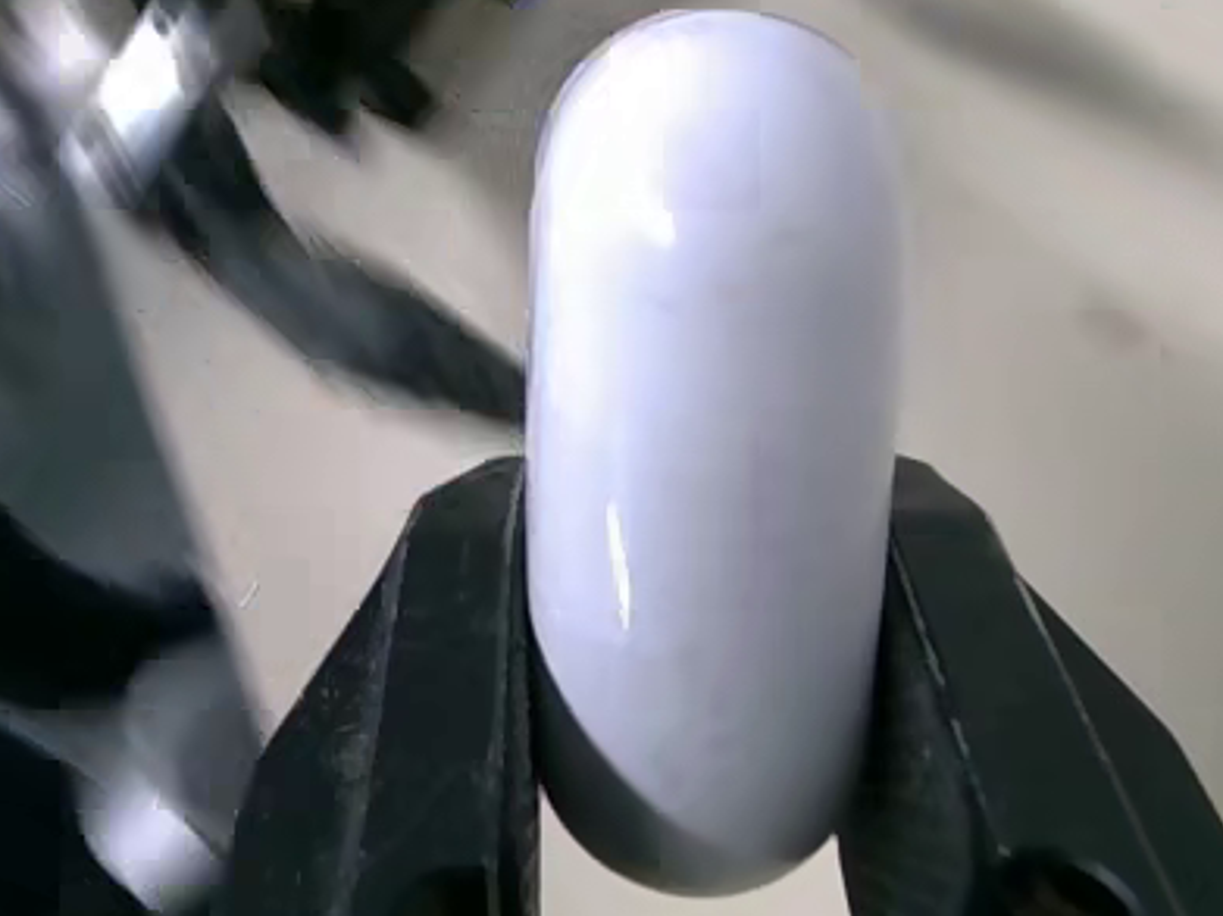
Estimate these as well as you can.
### How wide is the white earbud case at (708, 442), for grasping purposes? I need it in cm.
2.1 cm

### What is the maximum extent of the white earbud case at (708, 442)?
A) 3.4 cm B) 2.3 cm C) 5.0 cm D) 7.5 cm
C) 5.0 cm

### Let me know the depth of the white earbud case at (708, 442).
A) 3.1 cm B) 6.4 cm
B) 6.4 cm

